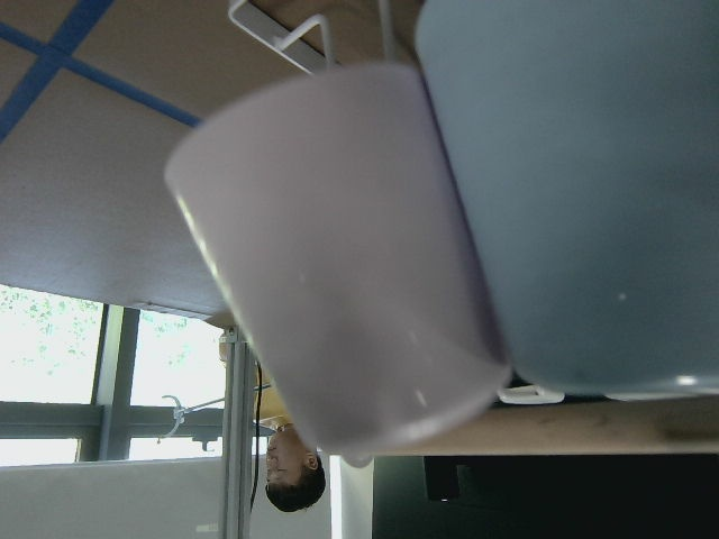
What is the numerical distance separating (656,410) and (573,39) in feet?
0.306

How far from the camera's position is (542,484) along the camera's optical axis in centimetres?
55.5

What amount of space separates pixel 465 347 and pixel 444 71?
5.9 cm

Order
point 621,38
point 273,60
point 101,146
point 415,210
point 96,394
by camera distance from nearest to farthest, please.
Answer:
point 621,38 < point 415,210 < point 273,60 < point 101,146 < point 96,394

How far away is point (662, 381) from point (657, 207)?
2.8 centimetres

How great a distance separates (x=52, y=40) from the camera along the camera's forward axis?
228mm

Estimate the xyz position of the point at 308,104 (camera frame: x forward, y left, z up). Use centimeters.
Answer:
(11.6, 1.2, 3.6)

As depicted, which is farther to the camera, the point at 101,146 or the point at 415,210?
the point at 101,146

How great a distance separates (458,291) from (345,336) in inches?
1.07

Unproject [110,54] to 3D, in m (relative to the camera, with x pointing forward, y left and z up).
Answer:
(0.237, 0.114, 0.098)

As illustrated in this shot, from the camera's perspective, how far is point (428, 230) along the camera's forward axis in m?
0.115

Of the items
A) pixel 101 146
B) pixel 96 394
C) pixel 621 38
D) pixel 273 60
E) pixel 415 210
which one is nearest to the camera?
pixel 621 38

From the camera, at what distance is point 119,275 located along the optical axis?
0.533 m

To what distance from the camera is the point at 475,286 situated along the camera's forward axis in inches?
4.60

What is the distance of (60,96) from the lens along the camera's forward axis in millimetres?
263

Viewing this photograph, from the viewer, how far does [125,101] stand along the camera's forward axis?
26.9cm

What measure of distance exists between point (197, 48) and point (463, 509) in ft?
1.946

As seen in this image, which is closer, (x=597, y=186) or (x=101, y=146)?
(x=597, y=186)

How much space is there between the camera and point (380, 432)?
0.118 m

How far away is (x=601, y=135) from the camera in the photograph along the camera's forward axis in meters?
0.082

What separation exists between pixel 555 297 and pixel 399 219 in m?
0.038

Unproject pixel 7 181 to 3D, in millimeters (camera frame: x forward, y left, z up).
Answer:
(343, 234, 57)

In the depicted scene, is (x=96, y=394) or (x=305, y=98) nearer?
(x=305, y=98)
